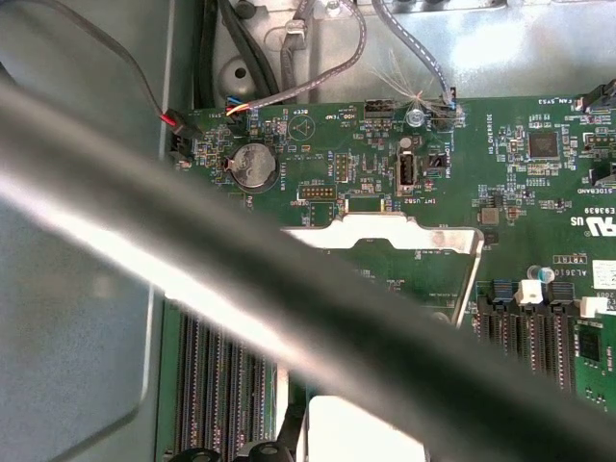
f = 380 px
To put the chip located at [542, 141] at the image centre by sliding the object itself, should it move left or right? Left
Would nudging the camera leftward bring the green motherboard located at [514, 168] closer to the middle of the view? No
